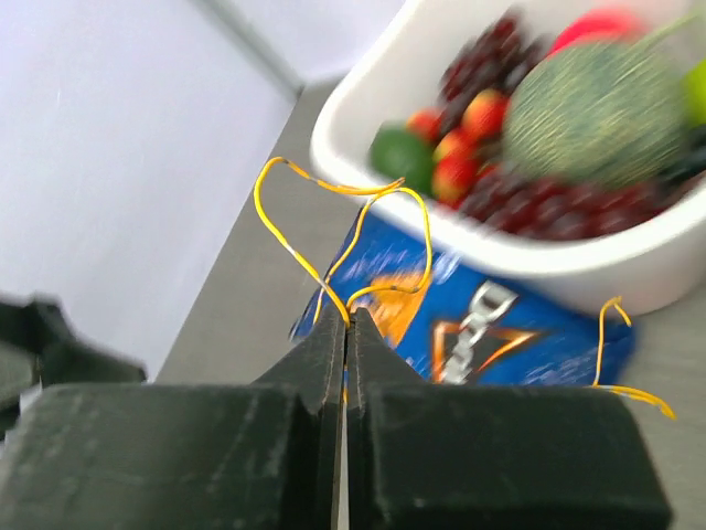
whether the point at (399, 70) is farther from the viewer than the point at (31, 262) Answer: no
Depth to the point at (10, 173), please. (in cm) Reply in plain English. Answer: The distance from the camera to the point at (10, 173) is 58.2 cm.
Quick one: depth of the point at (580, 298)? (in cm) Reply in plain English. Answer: The distance from the camera to the point at (580, 298) is 28.8 cm.
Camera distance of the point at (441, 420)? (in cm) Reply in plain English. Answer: The estimated depth of the point at (441, 420) from the camera is 3.3 cm.
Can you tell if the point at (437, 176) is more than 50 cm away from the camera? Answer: no
